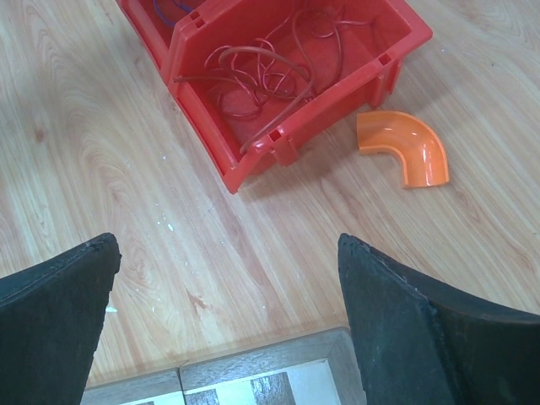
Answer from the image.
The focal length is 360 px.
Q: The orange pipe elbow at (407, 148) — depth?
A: Approximately 11.8 in.
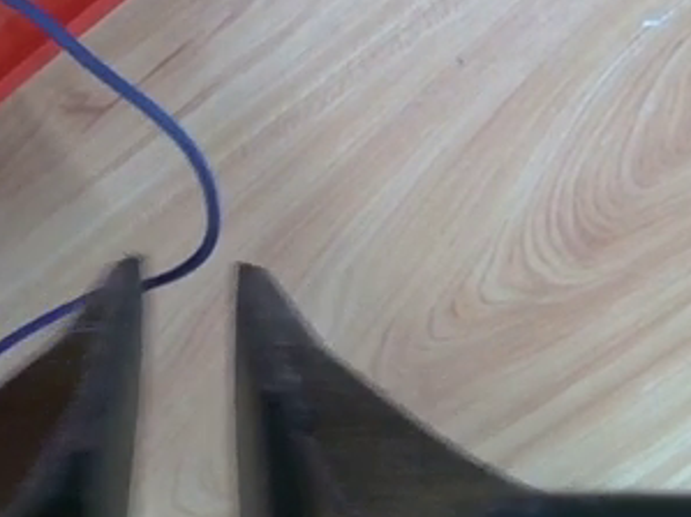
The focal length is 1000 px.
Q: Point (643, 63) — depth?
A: Approximately 8.5 in.
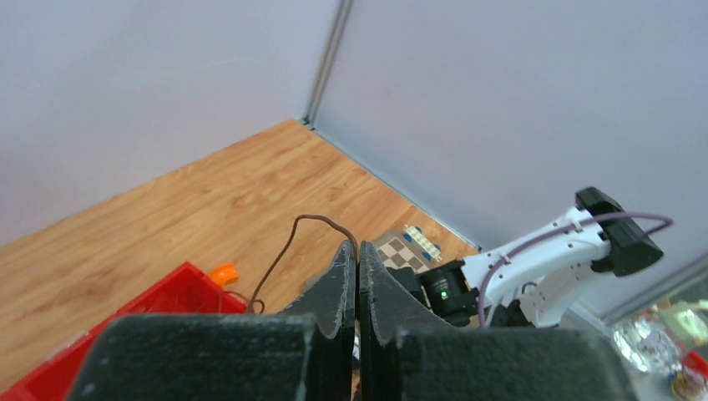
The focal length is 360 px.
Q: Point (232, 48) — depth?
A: Approximately 28.3 in.
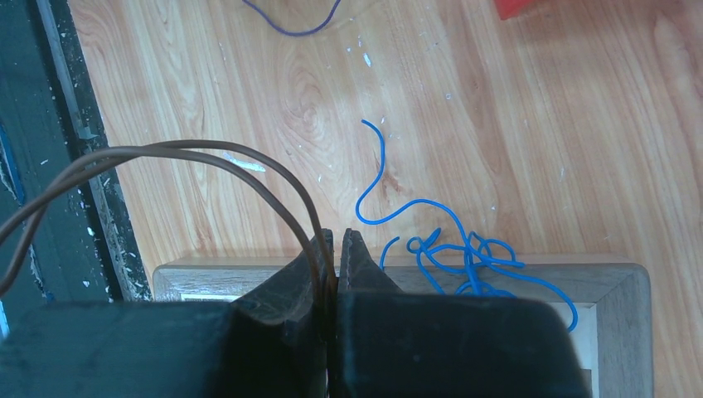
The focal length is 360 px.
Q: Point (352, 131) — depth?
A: Approximately 8.8 in.
